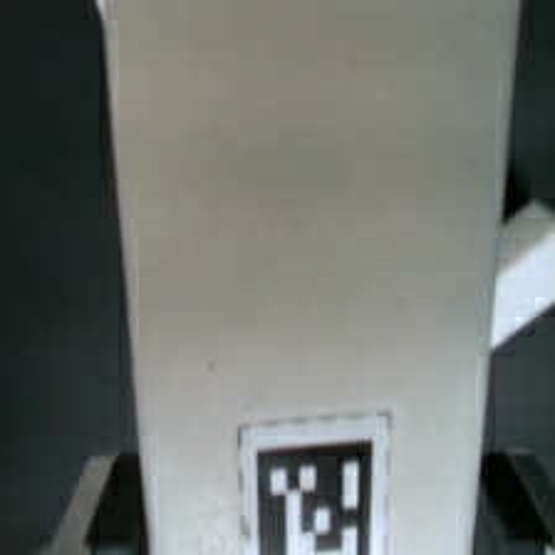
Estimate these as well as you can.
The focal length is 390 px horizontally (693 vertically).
The spot at pixel (400, 179) is how far from the camera?
1) 1.5 centimetres
2) 5.7 centimetres
3) 2.9 centimetres

2)

How far is the spot at pixel (117, 325) from where the picture was taken?
1) 34.5 centimetres
2) 15.7 centimetres
3) 51.3 centimetres
4) 23.3 centimetres

4)

The spot at pixel (30, 43) is how far from the camera?
1) 20.5 centimetres
2) 6.9 centimetres
3) 9.9 centimetres
4) 14.2 centimetres

1)

In this image, is the spot at pixel (65, 286) over 16 centimetres away from the camera?
1) Yes
2) No

1)

camera to the spot at pixel (531, 92) distance pls
1) 20.8 centimetres
2) 14.7 centimetres
3) 41.9 centimetres
4) 29.5 centimetres

1)

What's the distance to the spot at pixel (58, 283) from the camera position?
1) 23.0 centimetres
2) 40.3 centimetres

1)

